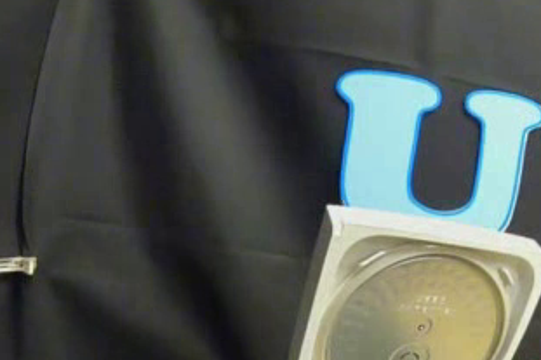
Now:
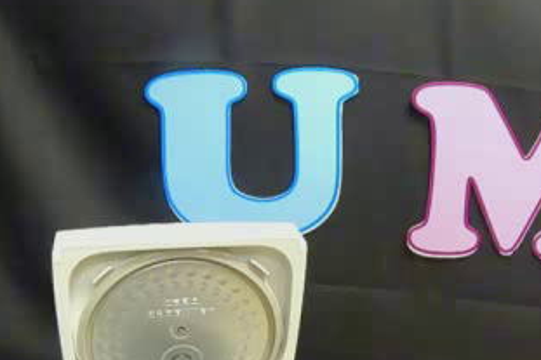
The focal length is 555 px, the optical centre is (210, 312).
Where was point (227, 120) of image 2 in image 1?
[416, 128]
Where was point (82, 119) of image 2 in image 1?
[260, 99]
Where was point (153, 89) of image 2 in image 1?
[347, 83]
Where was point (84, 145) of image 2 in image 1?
[257, 126]
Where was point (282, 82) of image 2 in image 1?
[475, 101]
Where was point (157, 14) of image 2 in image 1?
[359, 10]
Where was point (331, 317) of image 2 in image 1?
hidden
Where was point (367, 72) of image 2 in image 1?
out of view
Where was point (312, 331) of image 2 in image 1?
hidden
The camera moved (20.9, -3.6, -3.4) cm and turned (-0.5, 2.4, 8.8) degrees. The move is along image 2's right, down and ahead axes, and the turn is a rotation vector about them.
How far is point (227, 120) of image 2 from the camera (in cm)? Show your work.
Same point in image 1: (416, 128)
Lens distortion: too large to triangulate
Depth ≈ 82.2 cm
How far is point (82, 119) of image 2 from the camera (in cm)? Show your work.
Same point in image 1: (260, 99)
Lens distortion: too large to triangulate
Depth ≈ 86.7 cm
